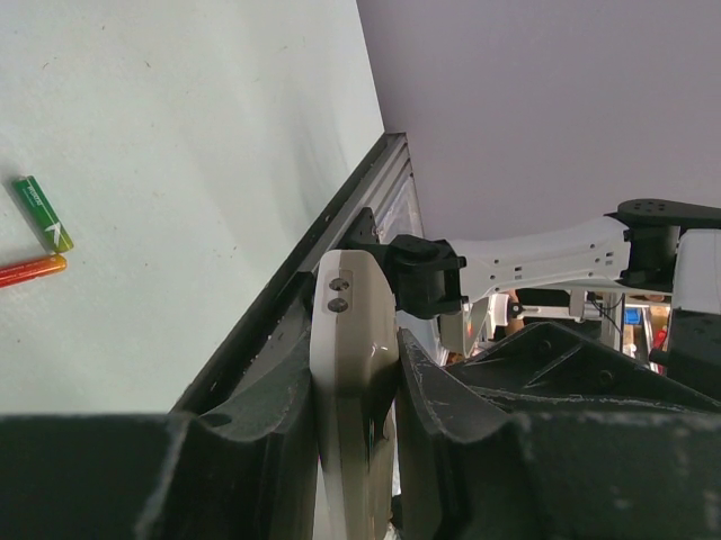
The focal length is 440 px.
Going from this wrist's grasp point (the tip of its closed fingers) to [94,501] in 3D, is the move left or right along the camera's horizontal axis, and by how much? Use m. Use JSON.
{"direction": "left", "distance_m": 0.017}

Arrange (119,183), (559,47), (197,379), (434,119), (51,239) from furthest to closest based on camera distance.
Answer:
(434,119) → (559,47) → (197,379) → (119,183) → (51,239)

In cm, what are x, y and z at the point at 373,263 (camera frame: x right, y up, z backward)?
(0.3, 0.3, -13.0)

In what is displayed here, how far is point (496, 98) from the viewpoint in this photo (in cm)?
66.0

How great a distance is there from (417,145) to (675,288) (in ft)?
1.594

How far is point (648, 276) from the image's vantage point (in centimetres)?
48.6

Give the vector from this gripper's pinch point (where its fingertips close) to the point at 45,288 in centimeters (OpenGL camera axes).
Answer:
(-17.7, 0.9, -9.4)

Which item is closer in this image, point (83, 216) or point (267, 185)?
point (83, 216)

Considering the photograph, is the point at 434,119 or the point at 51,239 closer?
the point at 51,239

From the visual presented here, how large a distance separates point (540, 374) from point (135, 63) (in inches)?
12.29

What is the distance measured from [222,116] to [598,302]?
3.087 feet

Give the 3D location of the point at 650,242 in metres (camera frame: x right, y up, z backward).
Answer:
(0.313, 0.034, -0.477)

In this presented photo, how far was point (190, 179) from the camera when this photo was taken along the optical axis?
0.338 meters

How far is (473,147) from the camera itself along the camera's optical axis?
2.374 ft

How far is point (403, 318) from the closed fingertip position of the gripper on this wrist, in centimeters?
64.5

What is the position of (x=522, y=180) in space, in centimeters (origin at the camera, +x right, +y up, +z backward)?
(26.2, 15.4, -72.9)

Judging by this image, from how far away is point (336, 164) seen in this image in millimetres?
552

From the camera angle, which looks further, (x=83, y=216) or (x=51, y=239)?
(x=83, y=216)

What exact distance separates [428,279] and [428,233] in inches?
15.45

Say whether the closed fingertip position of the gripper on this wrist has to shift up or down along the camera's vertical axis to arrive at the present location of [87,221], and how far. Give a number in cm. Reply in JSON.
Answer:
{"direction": "up", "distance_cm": 4.9}

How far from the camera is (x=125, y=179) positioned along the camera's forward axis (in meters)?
0.286

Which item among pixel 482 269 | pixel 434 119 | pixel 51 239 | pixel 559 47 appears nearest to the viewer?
pixel 51 239

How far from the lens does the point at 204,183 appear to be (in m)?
0.350

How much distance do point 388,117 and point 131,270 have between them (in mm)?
551

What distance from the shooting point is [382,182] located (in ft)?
2.211

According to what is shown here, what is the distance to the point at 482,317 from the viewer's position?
1.197 meters

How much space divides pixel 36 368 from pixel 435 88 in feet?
2.061
